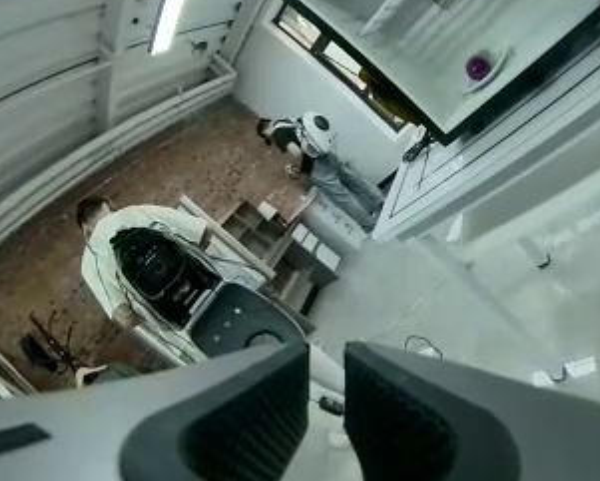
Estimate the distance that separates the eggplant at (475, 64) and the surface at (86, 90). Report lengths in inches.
120.4 in
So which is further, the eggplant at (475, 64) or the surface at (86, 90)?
the surface at (86, 90)
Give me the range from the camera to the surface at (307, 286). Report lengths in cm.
330.4 cm
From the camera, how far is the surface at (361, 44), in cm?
50.0 cm
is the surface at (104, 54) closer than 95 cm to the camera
no
